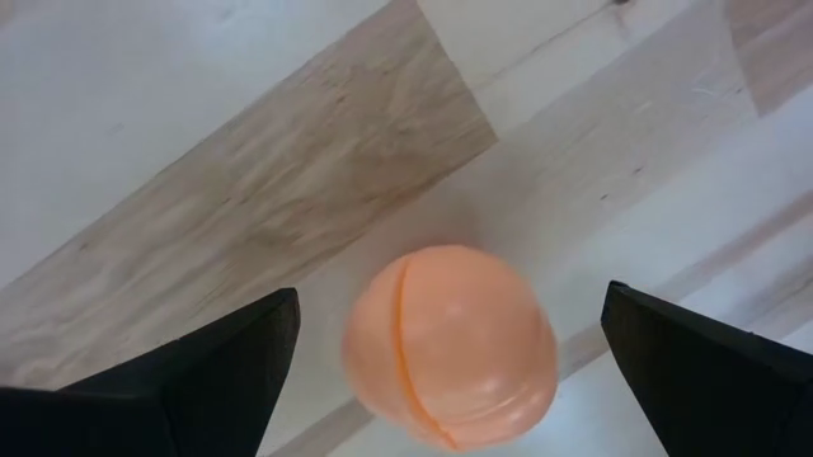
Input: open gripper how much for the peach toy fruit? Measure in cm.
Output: The breadth of the peach toy fruit is about 5.3 cm.
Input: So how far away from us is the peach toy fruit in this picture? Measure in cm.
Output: The peach toy fruit has a depth from the camera of 8.9 cm.
